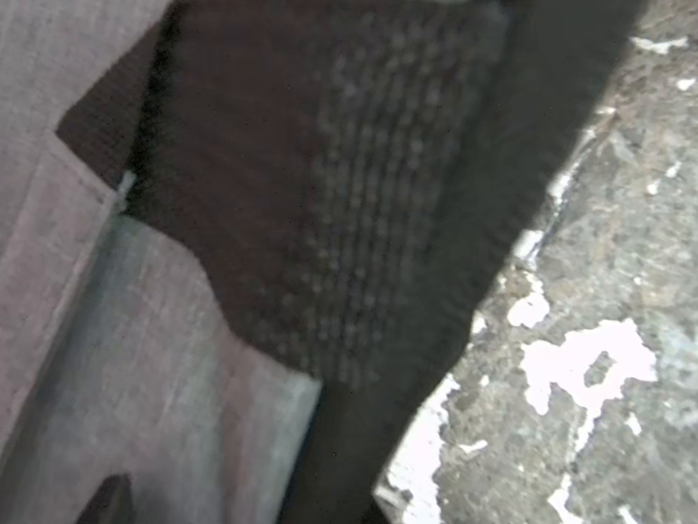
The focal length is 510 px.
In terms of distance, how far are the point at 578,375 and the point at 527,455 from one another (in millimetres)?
28

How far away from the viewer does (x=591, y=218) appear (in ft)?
0.564

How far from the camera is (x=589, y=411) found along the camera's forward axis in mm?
178

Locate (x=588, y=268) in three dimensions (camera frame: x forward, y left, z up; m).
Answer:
(0.173, -0.068, -0.001)

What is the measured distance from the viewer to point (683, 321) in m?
0.176

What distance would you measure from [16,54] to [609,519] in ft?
0.674

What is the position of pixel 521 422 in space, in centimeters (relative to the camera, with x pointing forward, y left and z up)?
(17.8, -5.0, -4.5)

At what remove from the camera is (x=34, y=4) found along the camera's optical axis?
9.7 centimetres

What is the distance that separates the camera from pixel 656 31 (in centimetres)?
16.7

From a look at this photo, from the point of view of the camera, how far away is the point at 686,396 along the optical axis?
0.179 meters

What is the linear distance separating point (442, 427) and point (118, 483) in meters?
0.112

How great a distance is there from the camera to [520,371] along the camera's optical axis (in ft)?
0.578

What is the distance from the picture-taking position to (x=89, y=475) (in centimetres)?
10.5

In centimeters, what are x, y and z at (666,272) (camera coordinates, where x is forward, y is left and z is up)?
(17.5, -8.9, -0.1)

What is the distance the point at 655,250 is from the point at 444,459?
0.086 meters

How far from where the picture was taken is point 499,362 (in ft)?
0.576
